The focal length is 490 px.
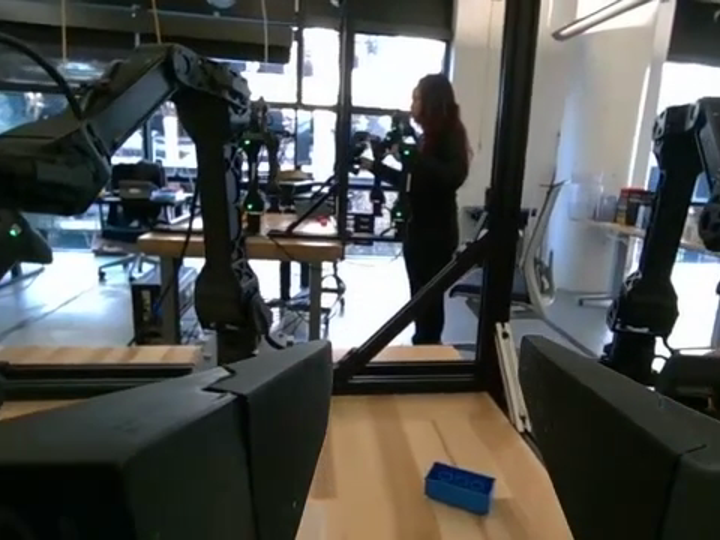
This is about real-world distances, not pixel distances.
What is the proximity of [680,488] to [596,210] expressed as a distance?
4.67 meters

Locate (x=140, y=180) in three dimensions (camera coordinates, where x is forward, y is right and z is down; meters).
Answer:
(3.655, -1.623, -0.660)

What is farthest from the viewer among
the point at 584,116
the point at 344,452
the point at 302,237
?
the point at 584,116

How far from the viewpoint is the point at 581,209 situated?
428.4 centimetres

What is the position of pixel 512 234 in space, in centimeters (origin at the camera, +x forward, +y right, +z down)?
(67.0, 21.3, -4.9)

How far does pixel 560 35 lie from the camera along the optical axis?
432.4cm

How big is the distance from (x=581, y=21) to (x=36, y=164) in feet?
15.93

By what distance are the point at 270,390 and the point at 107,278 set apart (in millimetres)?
4511

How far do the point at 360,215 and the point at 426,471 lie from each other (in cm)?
233.8

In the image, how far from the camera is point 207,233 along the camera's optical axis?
61.0cm

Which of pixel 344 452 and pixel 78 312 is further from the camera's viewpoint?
pixel 78 312

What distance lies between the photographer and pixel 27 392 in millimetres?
648

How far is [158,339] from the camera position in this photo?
2.29 m

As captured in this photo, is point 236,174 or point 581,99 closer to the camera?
point 236,174

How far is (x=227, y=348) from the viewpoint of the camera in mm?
668

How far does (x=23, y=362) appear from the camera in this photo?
727 mm

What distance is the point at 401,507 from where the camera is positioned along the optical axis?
470 millimetres
